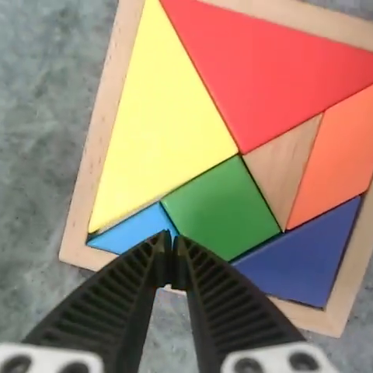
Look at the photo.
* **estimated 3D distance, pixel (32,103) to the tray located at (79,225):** 5.6 cm.
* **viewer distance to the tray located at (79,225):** 15.5 cm.
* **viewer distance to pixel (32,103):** 15.0 cm.
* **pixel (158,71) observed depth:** 14.4 cm.
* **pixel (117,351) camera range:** 7.7 cm.
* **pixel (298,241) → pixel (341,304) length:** 3.3 cm.
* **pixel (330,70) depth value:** 14.1 cm.
